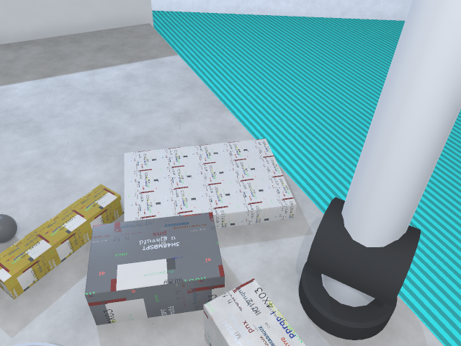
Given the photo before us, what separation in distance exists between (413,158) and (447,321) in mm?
1055

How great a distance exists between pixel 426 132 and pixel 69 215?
44.5cm

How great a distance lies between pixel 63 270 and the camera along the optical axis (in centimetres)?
51.3

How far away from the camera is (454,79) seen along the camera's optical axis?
303 mm

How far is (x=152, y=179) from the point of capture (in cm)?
61.1

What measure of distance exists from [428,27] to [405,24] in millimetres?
26

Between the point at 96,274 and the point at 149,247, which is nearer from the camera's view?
the point at 96,274

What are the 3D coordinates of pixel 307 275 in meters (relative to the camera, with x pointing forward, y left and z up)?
(0.475, -0.093, -0.124)

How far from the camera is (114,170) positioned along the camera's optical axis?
66.9cm

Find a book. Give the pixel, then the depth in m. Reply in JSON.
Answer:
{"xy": [207, 184], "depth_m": 0.605}

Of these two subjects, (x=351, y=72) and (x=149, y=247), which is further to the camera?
(x=351, y=72)

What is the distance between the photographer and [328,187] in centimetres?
159.8

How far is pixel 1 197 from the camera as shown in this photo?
612 mm

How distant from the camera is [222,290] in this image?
0.456m

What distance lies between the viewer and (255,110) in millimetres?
2034

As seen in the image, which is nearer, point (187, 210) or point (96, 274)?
point (96, 274)

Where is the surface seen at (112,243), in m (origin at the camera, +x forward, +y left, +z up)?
(0.468, 0.140, -0.084)

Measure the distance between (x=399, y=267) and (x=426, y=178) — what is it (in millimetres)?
89
